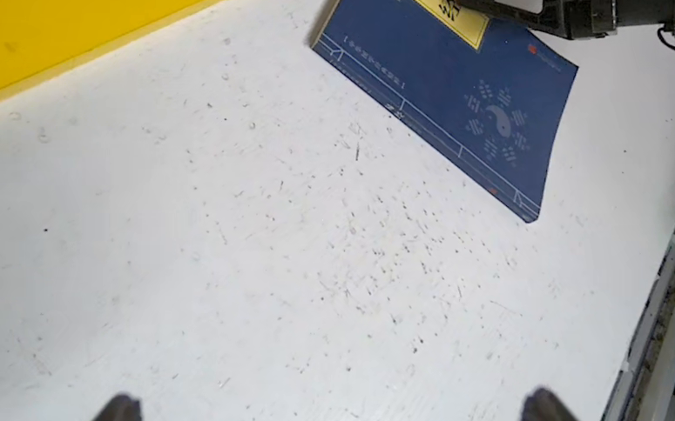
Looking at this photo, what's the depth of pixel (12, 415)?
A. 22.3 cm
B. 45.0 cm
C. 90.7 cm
A.

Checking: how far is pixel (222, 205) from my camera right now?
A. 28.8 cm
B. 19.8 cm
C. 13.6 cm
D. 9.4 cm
A.

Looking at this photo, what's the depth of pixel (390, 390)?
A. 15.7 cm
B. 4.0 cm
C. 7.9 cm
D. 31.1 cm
D.

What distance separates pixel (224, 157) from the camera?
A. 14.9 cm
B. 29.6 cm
B.

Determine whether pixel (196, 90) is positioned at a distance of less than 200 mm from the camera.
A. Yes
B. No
B.

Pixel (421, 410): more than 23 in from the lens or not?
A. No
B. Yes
A.

